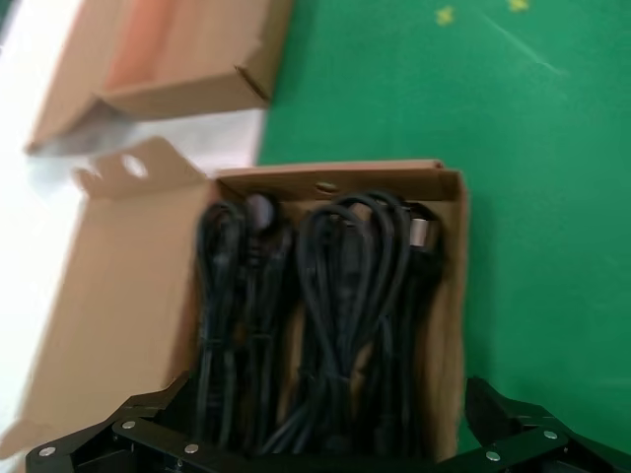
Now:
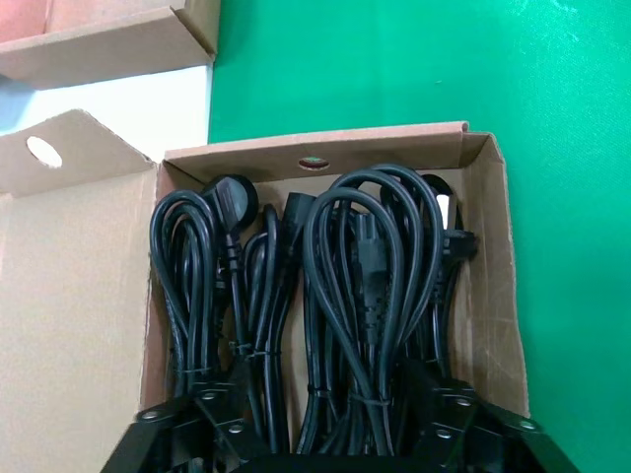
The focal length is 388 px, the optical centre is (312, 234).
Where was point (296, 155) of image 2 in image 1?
[311, 179]
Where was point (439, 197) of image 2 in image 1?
[416, 220]
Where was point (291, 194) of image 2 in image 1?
[306, 211]
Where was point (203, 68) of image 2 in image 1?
[258, 110]
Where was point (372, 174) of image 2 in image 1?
[360, 197]
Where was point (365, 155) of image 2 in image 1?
[365, 184]
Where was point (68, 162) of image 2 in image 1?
[148, 175]
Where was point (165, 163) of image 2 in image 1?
[216, 180]
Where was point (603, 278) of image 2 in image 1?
[565, 307]
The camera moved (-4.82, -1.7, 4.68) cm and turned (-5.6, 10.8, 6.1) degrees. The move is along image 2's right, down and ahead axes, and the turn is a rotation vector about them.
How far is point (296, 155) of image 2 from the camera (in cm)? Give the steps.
In image 1: (311, 179)
Lens distortion: small
Without the rotation = (311, 179) rotated by (5.6, -10.8, -6.1) degrees = (228, 143)
Shift in x = 228 − 296 = -68 px
Pixels from centre = 228 − 312 = -84 px
Depth = (focal length × move right − pixels from centre × move ahead) / shift = (388 × (-4.82) − (-84) × 4.68) / (-68) = (-1870.16 − (-393.12)) / (-68) = -1477.04 / (-68) = 21.7 cm
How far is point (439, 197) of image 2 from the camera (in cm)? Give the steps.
In image 1: (416, 220)
Lens distortion: small
Without the rotation = (416, 220) rotated by (5.6, -10.8, -6.1) degrees = (337, 176)
Shift in x = 337 − 439 = -102 px
Pixels from centre = 337 − 312 = 25 px
Depth = (focal length × move right − pixels from centre × move ahead) / shift = (388 × (-4.82) − 25 × 4.68) / (-102) = (-1870.16 − 117) / (-102) = -1987.16 / (-102) = 19.5 cm
